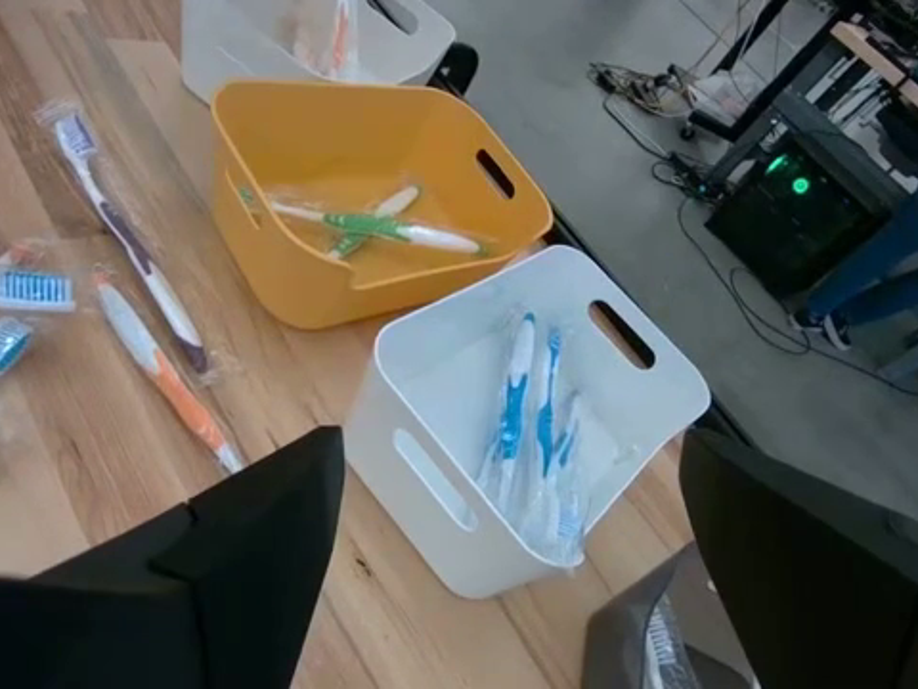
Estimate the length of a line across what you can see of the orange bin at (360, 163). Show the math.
Physical span ≈ 22.1 cm
Edges: (213, 205), (549, 205)
Apparent span = 549 − 213 = 336 px
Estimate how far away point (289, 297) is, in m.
0.343
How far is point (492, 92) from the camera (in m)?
2.699
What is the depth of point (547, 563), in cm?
25.6
